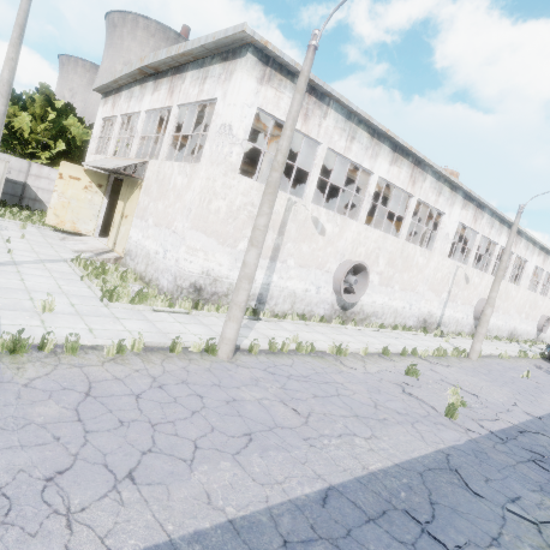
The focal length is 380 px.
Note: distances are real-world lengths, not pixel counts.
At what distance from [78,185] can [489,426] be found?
2329cm

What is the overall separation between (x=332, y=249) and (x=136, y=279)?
9.10 metres

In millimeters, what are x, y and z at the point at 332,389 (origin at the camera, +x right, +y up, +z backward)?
(1541, -3072, -10579)

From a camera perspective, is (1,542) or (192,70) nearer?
(1,542)

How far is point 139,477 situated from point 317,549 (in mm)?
2444

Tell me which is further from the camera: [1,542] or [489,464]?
[489,464]

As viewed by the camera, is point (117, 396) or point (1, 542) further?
point (117, 396)

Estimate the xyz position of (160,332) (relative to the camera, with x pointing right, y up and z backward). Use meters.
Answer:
(-3.29, -1.60, -11.11)

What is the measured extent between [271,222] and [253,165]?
71.9 feet

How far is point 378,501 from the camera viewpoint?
627cm

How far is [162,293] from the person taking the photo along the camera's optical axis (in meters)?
15.2

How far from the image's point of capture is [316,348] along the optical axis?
13.9 meters

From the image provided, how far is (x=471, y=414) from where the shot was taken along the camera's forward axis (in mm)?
11846

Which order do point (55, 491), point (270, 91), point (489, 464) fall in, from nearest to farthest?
point (55, 491) < point (489, 464) < point (270, 91)

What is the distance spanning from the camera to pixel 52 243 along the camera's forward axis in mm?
19595

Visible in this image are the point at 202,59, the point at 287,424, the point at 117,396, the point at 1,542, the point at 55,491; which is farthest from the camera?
the point at 202,59

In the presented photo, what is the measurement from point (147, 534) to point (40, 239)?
19127 millimetres

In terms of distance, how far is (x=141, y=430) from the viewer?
6261 mm

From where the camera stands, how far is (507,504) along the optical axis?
7234 mm

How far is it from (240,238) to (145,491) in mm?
11030

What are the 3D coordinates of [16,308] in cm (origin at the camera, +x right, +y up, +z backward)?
(-651, -80, -973)

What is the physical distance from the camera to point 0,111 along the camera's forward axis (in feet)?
36.5

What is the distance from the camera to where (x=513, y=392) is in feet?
54.8
